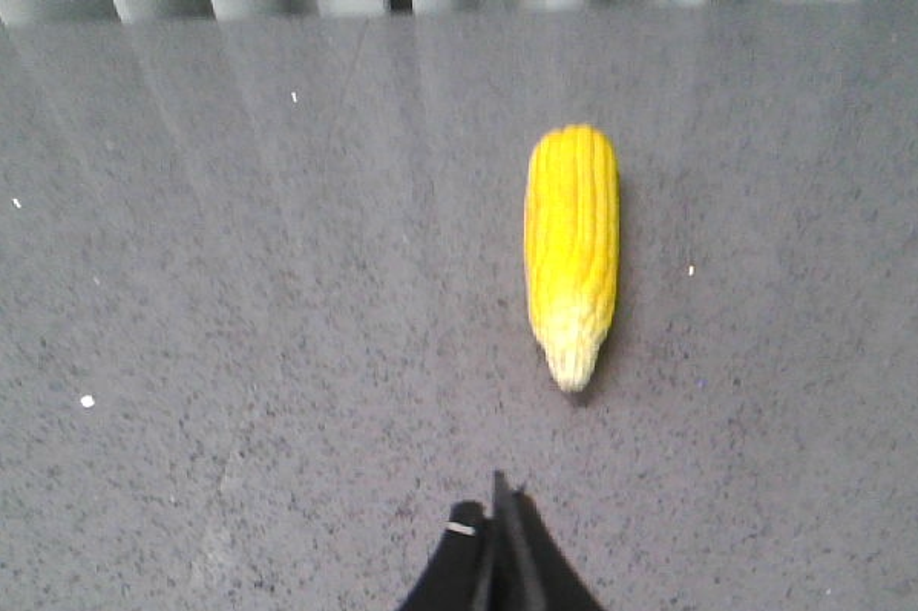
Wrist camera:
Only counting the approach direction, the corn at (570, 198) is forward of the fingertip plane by 30 cm.
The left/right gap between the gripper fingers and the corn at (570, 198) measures 4 cm to the right.
